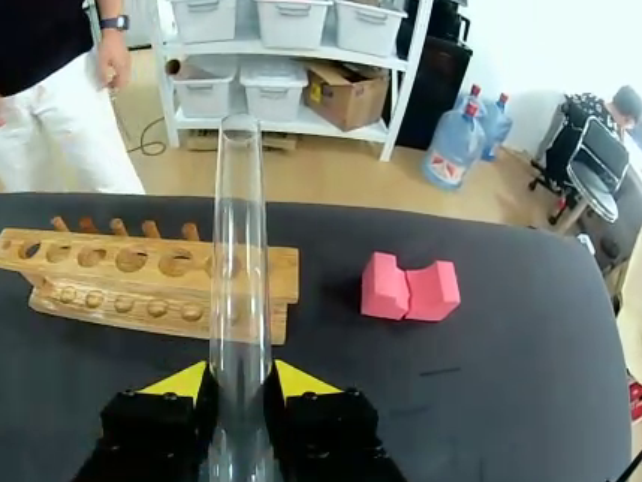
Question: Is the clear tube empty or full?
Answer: The clear tube looks empty.

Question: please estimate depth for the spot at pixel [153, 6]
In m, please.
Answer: 0.887 metres

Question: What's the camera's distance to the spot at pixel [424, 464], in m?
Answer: 0.201 metres

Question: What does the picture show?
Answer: A gripper holds a clear glass tube over a dark table with a wooden rack and a pink block, with shelves and people in the background.

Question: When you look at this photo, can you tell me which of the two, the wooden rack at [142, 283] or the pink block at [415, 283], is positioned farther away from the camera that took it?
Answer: the pink block

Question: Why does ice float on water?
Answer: Ice floats because it is less dense than liquid water.

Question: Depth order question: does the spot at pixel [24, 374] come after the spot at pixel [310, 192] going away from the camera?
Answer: no

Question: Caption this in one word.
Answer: Laboratory

